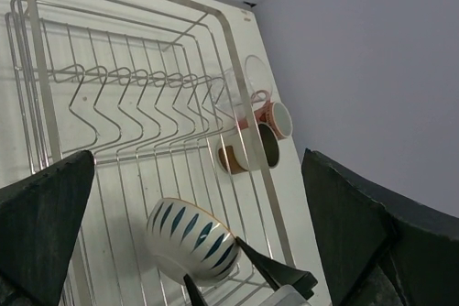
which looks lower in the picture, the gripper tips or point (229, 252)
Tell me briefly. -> In the picture, point (229, 252) appears lower than the gripper tips.
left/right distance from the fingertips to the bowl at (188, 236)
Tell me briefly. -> It comes to 1.6 cm left.
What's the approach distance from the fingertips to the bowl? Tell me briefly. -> 5.9 cm or so.
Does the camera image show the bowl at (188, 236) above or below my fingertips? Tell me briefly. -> In the camera image, the bowl at (188, 236) is below the fingertips.
